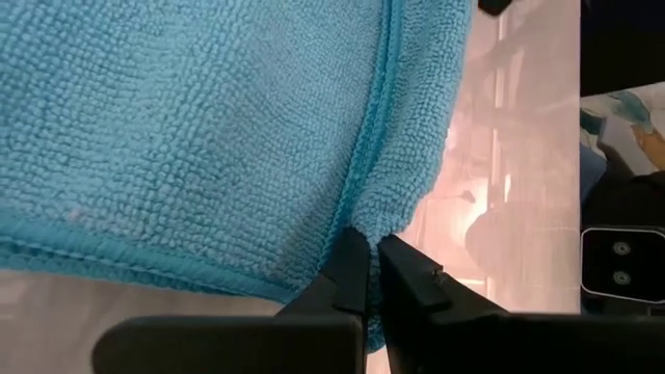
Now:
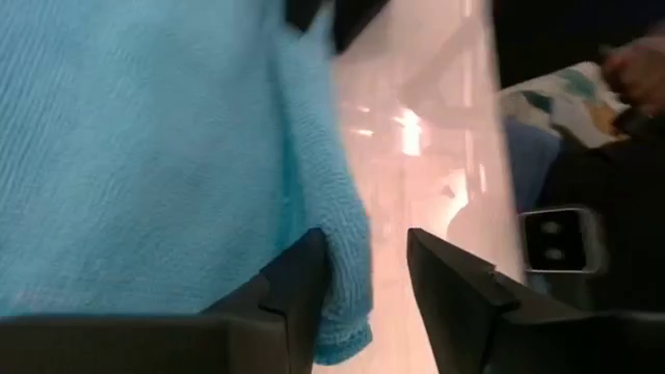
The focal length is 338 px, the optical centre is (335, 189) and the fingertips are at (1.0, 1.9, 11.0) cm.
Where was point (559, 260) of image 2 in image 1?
[625, 284]
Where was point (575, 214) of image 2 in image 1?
[657, 237]
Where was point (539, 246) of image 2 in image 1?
[605, 267]
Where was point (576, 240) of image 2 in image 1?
[650, 266]
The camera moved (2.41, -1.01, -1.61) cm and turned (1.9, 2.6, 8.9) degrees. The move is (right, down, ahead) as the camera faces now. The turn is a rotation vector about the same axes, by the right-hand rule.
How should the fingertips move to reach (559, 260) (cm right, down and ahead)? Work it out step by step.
In image 1: (625, 284)
Lens distortion: small
With the camera's turn undone = (625, 284) rotated by (-1.9, -2.6, -8.9) degrees = (613, 249)
Disparity in x = 613 - 559 = 54 px
Pixels from centre = 613 - 335 = 278 px
Depth = (focal length × move right - pixels from centre × move ahead) / disparity = (338 × 2.41 - 278 × (-1.61)) / 54 = (814.58 - (-447.58)) / 54 = 1262.16 / 54 = 23.4 cm
Right of the camera ≈ 15.8 cm
Down from the camera ≈ 4.9 cm
From the fingertips = (right, down, depth) - fingertips = (15.8, 4.9, 23.4) - (1.0, 1.9, 11.0) = (14.8, 3.0, 12.4) cm
Between the fingers? no
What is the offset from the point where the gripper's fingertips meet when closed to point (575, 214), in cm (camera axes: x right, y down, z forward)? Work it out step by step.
In image 1: (657, 237)
Lens distortion: small
With the camera's turn undone = (657, 237) rotated by (-1.9, -2.6, -8.9) degrees = (634, 199)
Disparity in x = 634 - 575 = 59 px
Pixels from centre = 634 - 335 = 299 px
Depth = (focal length × move right - pixels from centre × move ahead) / disparity = (338 × 2.41 - 299 × (-1.61)) / 59 = (814.58 - (-481.39)) / 59 = 1295.97 / 59 = 22.0 cm
Right of the camera ≈ 15.8 cm
Down from the camera ≈ 1.6 cm
From the fingertips = (right, down, depth) - fingertips = (15.8, 1.6, 22.0) - (1.0, 1.9, 11.0) = (14.8, -0.3, 11.0) cm
Between the fingers? no
